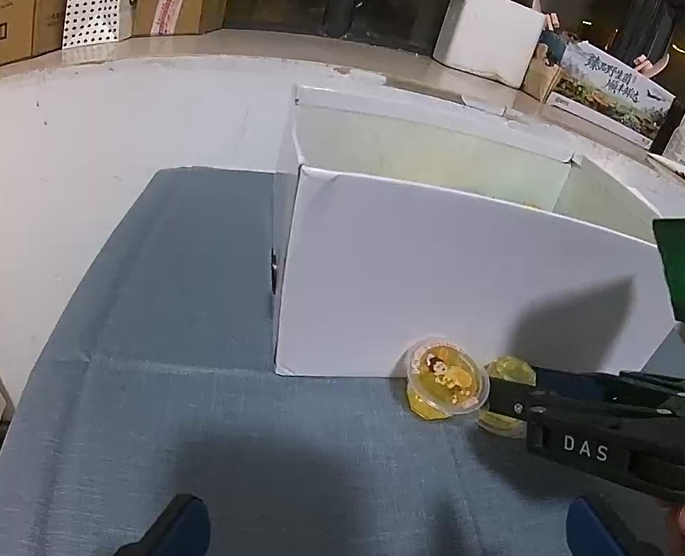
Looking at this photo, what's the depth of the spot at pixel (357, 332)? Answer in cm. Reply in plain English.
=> I'd estimate 22 centimetres.
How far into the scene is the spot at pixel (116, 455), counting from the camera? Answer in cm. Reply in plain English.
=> I'd estimate 18 centimetres.
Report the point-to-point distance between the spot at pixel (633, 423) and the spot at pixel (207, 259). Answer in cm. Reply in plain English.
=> Just about 29 centimetres.
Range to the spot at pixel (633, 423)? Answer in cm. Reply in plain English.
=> Close to 13 centimetres.
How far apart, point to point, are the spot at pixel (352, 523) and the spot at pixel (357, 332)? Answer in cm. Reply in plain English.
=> About 9 centimetres, straight-line.
